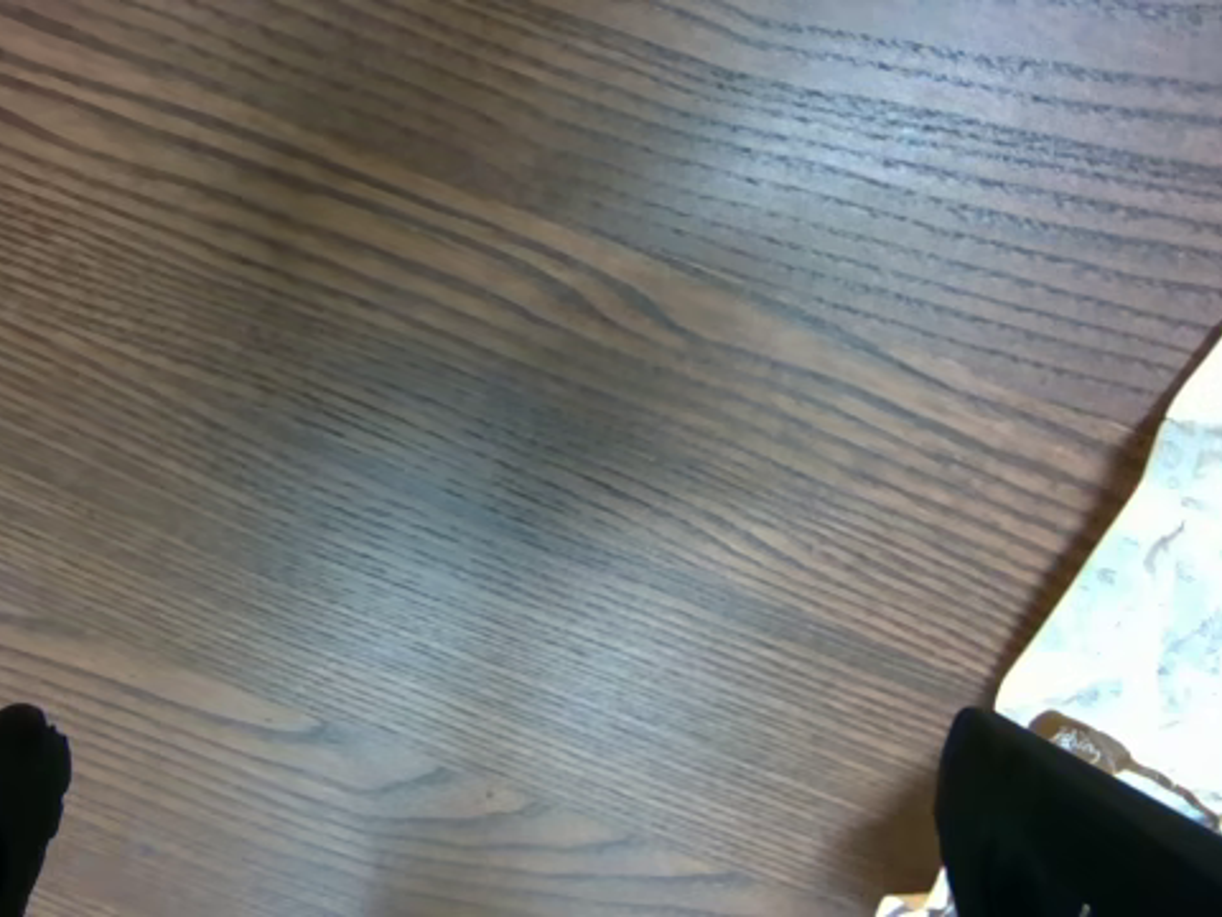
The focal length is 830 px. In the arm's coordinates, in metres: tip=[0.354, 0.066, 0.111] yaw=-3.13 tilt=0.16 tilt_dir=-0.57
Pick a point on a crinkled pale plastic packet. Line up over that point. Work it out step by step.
Crinkled pale plastic packet: pixel (1162, 658)
Going straight down, the gripper lands at: (548, 432)
Gap right in the picture ~ 0.146 m
Gap up in the picture ~ -0.045 m
Picture right, in the arm's axes = (cos(yaw), sin(yaw)) = (cos(-3.13), sin(-3.13)) = (-1.000, -0.012)
Picture up, in the arm's axes = (-sin(yaw), cos(yaw)) = (0.012, -1.000)
Move = gap right * picture right + gap up * picture up = 0.146 * (-1.000, -0.012) + (-0.045) * (0.012, -1.000) = (-0.147, 0.043) m
Goal = tip + move = (0.354, 0.066) + (-0.147, 0.043) = (0.207, 0.109) m
Distance to move = sqrt((-0.147)**2 + 0.043**2) = 0.153 m
Lined up to begin with (within 0.02 m)? 0.153 >= 0.02, so no
